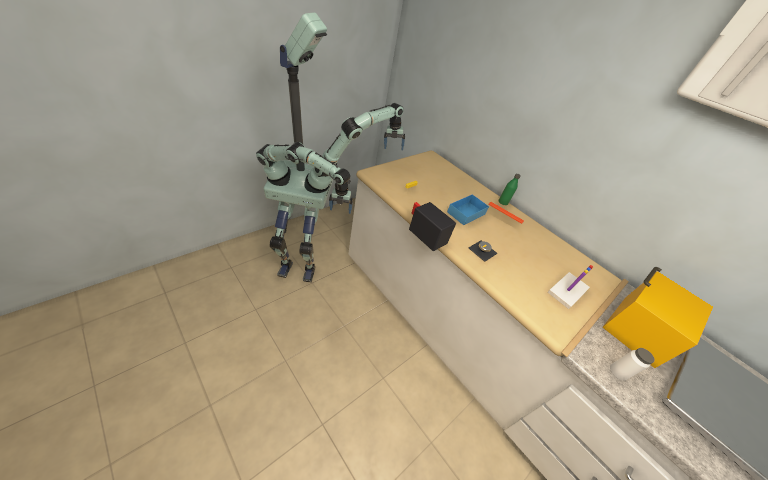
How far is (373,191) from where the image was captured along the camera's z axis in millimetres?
2028

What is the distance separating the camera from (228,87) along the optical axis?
6.237ft

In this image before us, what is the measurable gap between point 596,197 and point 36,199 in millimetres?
3029

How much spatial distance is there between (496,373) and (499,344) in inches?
8.68

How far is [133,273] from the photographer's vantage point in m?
2.25

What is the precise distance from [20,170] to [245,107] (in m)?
1.15

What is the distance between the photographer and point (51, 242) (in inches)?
71.84

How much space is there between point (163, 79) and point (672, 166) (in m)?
2.59

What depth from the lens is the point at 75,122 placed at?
1565 millimetres

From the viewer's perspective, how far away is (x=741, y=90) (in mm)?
1142

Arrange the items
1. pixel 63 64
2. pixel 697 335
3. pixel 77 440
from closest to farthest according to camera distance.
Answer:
pixel 697 335 → pixel 63 64 → pixel 77 440

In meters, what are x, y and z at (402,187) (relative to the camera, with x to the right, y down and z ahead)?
(0.121, -0.343, 2.041)

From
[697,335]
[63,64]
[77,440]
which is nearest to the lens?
[697,335]

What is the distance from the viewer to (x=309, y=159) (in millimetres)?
1573

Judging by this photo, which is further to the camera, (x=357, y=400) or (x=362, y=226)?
(x=362, y=226)

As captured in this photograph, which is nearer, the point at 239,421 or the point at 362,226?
the point at 239,421

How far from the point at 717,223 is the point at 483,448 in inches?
64.56

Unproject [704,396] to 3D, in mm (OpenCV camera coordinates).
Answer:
(1296, 633, 1264)

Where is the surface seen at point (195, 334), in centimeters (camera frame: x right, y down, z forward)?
(-121.6, 61.0, 201.6)

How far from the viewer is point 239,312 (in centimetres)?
217.6

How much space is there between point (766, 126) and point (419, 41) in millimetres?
1911

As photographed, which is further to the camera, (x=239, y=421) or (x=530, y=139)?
(x=530, y=139)

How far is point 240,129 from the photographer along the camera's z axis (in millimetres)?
2107
